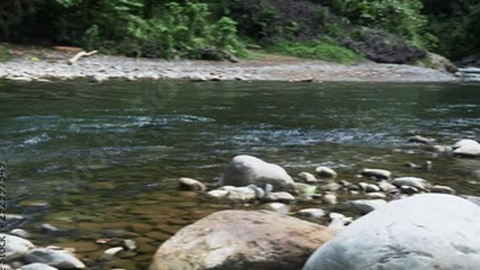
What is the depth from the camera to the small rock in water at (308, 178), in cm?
505.1
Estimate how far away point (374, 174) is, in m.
5.30
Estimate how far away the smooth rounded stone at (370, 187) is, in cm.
481.2
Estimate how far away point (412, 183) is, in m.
4.94
